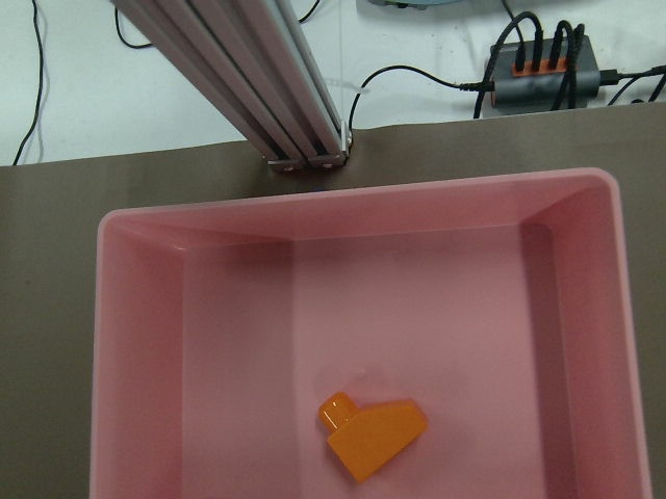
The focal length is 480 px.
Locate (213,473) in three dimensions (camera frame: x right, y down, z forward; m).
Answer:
(-0.097, 0.181, 0.386)

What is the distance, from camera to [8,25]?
0.644m

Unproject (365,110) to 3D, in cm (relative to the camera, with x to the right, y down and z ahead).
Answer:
(3.4, -14.8, 51.9)

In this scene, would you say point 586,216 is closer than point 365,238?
Yes

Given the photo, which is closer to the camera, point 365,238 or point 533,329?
point 533,329

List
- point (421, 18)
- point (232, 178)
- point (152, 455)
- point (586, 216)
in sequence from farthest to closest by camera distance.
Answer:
point (421, 18) > point (232, 178) > point (152, 455) > point (586, 216)

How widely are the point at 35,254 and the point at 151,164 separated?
0.140 metres

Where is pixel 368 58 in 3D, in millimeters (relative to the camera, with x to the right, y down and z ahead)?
(38, -209, 530)

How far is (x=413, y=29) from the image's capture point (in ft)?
1.719

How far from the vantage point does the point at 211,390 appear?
0.395 m

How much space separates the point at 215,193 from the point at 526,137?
0.261 metres

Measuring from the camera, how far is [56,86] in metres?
0.612

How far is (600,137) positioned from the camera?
1.202ft

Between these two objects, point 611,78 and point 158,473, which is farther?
point 611,78

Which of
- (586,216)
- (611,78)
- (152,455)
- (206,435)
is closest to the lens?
(586,216)

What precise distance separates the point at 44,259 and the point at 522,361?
0.427 m

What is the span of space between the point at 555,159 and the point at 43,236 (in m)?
0.456

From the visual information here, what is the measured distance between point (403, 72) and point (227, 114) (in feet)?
0.905

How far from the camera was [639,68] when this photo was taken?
46.9 cm

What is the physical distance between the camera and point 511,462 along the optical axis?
34.5 cm

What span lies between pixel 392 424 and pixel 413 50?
1.271 ft

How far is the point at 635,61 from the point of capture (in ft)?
1.546

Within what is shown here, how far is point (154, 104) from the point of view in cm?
57.8
